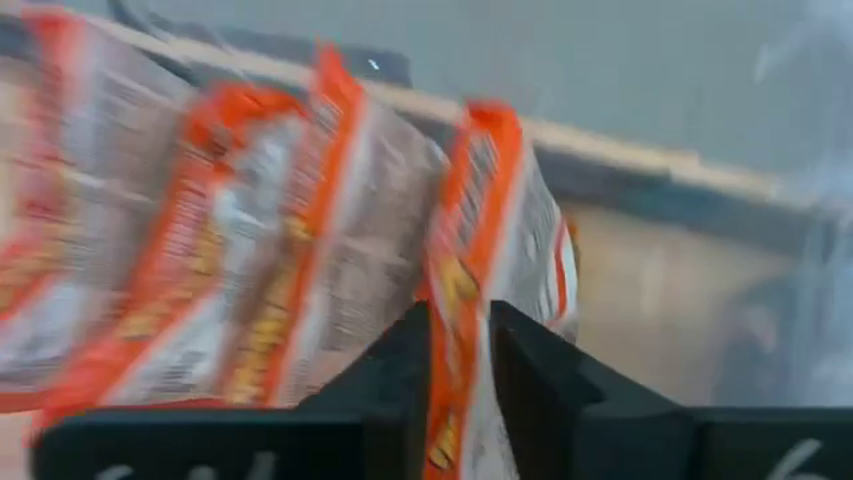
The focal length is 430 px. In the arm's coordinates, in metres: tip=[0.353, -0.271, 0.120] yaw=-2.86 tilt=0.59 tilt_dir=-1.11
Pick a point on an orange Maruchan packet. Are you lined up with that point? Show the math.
Orange Maruchan packet: pixel (149, 364)
Where the gripper would land: (471, 328)
Gap right in the image ~ -0.100 m
Gap up in the image ~ -0.015 m
Image right, in the arm's axes = (cos(yaw), sin(yaw)) = (cos(-2.86), sin(-2.86)) = (-0.961, -0.278)
Image up, in the arm's axes = (-sin(yaw), cos(yaw)) = (0.278, -0.961)
Move = gap right * image right + gap up * image up = -0.100 * (-0.961, -0.278) + (-0.015) * (0.278, -0.961) = (0.092, 0.042) m
Goal = tip + move = (0.353, -0.271) + (0.092, 0.042) = (0.445, -0.229) m
Length of the move = sqrt(0.092**2 + 0.042**2) = 0.101 m
Lined up (within 0.02 m)? 0.101 >= 0.02, so no
